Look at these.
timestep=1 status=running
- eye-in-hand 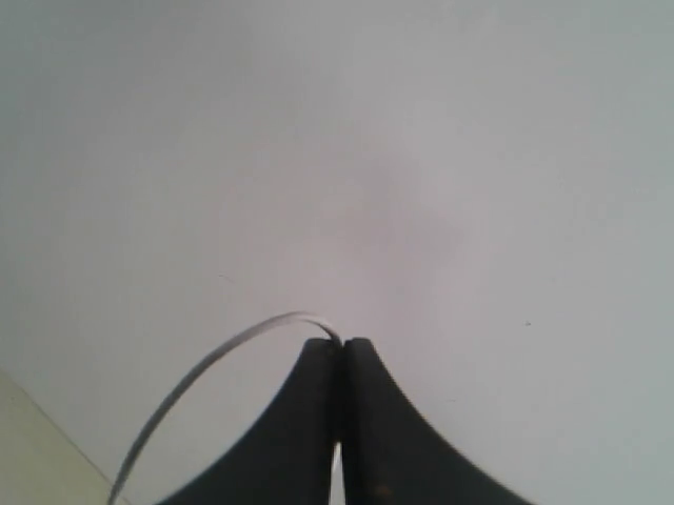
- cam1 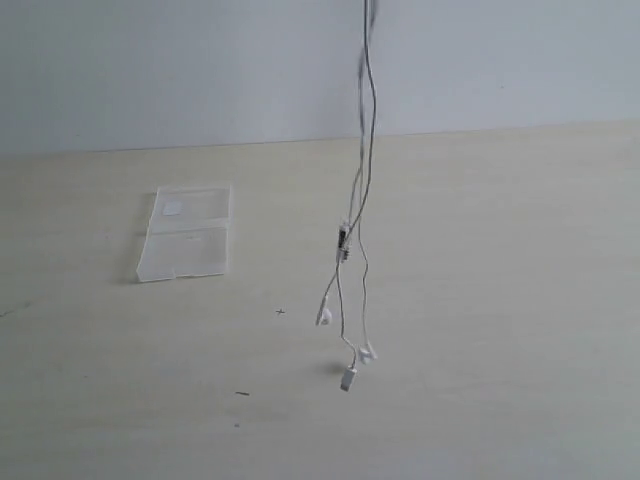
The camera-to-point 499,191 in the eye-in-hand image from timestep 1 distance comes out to 19.9 in.
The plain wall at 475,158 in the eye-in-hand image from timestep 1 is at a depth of 20.1 in.
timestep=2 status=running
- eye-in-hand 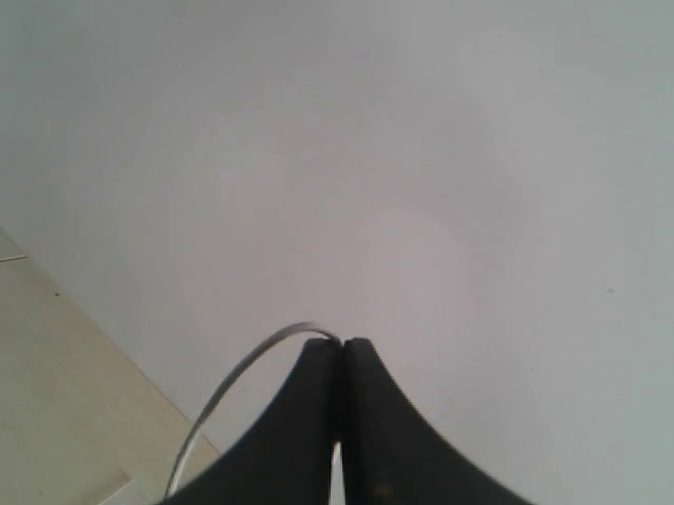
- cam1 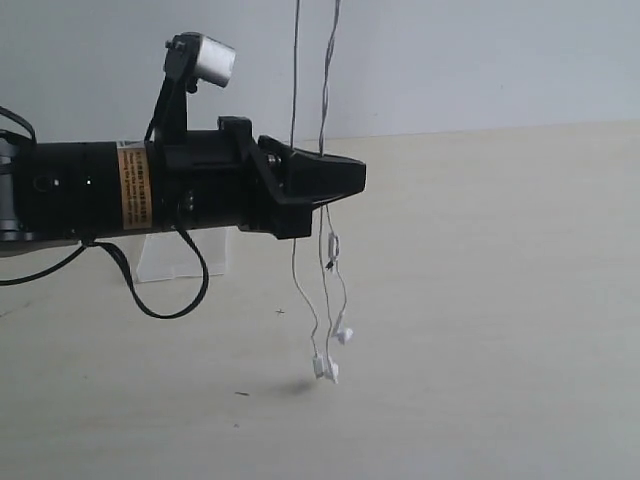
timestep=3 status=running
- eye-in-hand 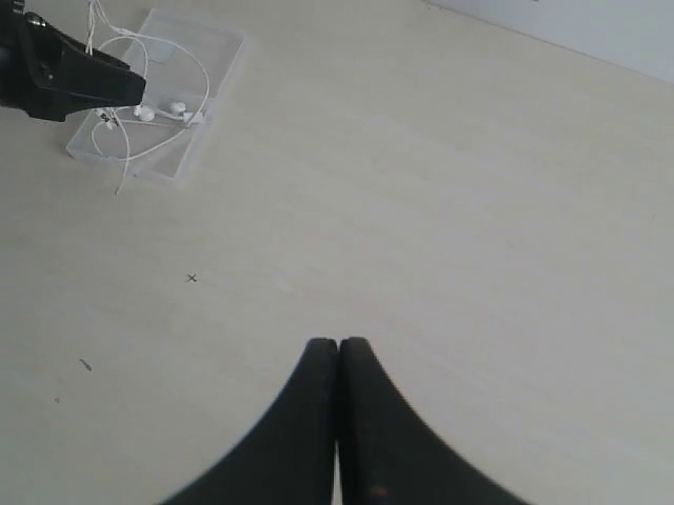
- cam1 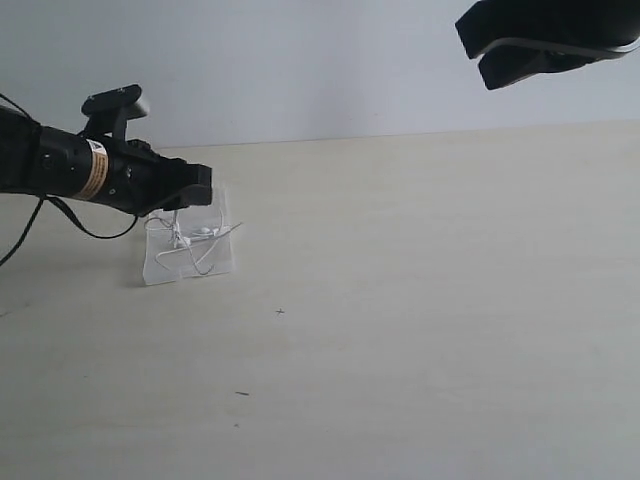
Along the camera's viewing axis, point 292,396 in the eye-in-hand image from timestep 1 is 3.5 in out.
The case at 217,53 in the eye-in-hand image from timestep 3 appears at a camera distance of 21.5 in.
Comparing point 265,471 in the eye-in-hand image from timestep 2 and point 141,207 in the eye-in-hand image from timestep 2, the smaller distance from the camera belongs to point 265,471 in the eye-in-hand image from timestep 2.
